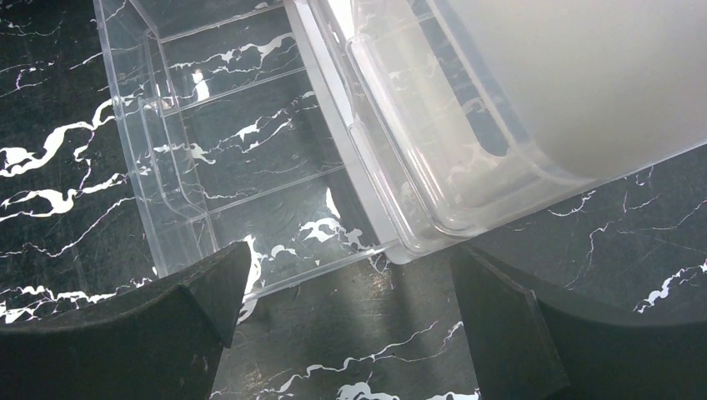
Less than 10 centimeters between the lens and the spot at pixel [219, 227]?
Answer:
No.
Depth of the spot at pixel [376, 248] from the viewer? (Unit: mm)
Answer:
248 millimeters.
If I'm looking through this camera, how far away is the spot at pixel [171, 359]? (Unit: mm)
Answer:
86 millimeters.
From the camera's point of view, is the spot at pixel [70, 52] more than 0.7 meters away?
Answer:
No.
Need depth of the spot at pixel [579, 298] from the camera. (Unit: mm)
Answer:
84 millimeters.
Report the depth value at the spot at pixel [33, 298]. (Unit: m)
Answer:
0.234 meters.
